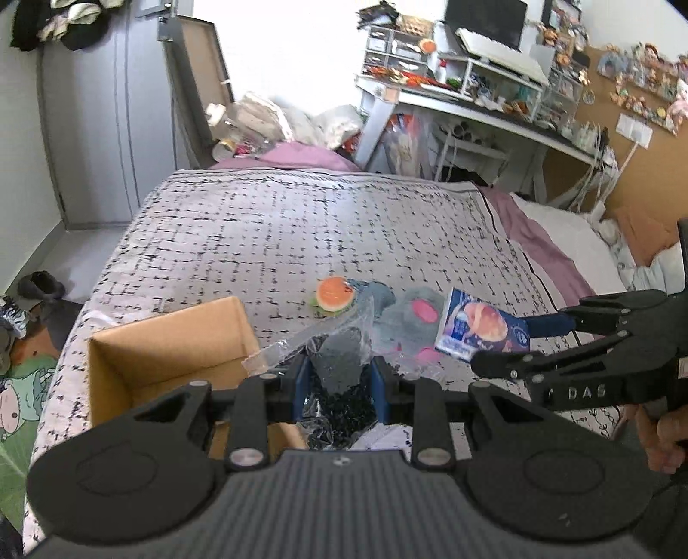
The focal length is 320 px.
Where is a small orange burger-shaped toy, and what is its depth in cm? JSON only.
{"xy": [336, 295], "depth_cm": 39.5}
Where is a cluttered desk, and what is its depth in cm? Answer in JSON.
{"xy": [473, 108], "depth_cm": 73.3}
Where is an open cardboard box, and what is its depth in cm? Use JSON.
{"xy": [172, 344], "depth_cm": 27.4}
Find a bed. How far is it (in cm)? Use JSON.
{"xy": [301, 224], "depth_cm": 56.3}
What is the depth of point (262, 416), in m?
0.076
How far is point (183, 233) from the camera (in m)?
0.492
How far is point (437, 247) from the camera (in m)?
0.542
